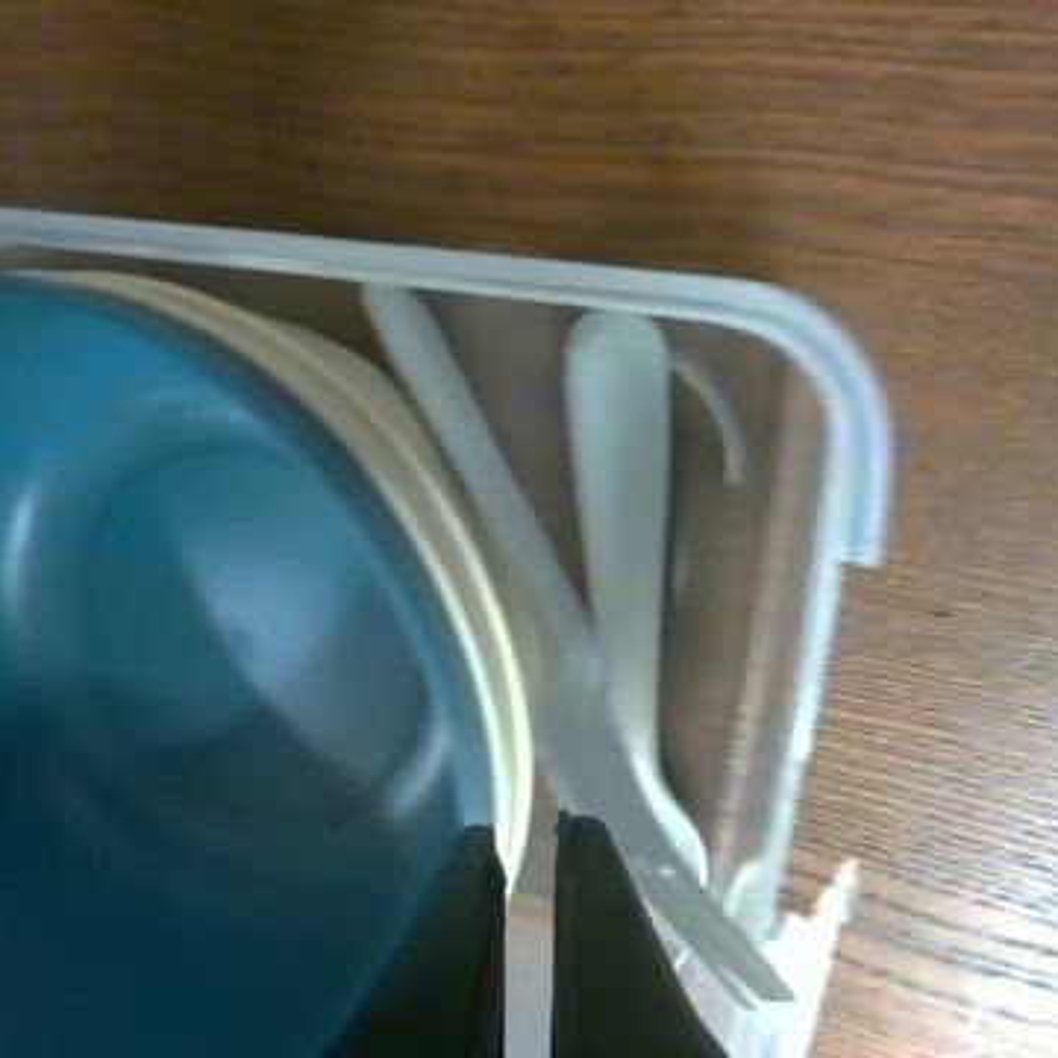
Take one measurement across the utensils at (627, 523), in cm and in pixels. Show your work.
Actual size ≈ 11.6 cm
Opposite edges: (612, 317), (650, 815)
Apparent size = √((650 - 612)² + (815 - 317)²) = 499 px
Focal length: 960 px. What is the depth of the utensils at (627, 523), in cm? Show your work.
Distance from the camera = focal length × actual size / apparent size = 960 × 11.6 / 499 = 22.3 cm
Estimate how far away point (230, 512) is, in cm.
23.0
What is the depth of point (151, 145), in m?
0.231
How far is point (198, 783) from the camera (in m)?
0.246
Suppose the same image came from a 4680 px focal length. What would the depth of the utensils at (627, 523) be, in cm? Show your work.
Distance from the camera = focal length × actual size / apparent size = 4680 × 11.6 / 499 = 108.8 cm
